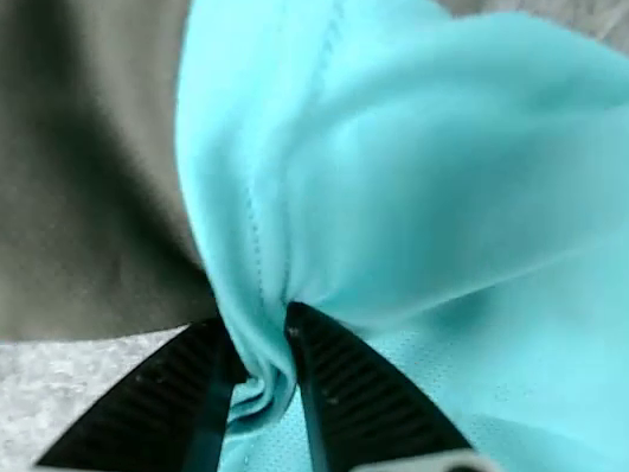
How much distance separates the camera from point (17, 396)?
0.125 m

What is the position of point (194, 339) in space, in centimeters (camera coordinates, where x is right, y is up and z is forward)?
(-2.4, -2.1, 10.8)

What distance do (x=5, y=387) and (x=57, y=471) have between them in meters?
0.060

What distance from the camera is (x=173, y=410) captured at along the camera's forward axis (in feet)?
0.296

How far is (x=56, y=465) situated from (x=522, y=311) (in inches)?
3.73

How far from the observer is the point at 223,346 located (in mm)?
108

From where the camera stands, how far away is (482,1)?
0.273ft

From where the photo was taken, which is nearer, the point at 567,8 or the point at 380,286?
the point at 567,8

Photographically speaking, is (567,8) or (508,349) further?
(508,349)

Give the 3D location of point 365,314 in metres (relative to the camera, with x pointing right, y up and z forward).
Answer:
(0.011, -0.017, 0.119)

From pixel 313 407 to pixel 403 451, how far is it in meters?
0.017

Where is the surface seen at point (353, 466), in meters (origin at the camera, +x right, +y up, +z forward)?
(0.006, -0.034, 0.081)

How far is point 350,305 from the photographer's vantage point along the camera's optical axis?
11.8 centimetres

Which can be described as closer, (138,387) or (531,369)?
(138,387)

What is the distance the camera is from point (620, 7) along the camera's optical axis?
3.31 inches

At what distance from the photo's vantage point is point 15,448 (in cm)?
13.6

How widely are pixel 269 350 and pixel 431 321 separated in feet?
0.121

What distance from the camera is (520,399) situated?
0.128 meters

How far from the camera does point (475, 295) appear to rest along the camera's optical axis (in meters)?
0.119
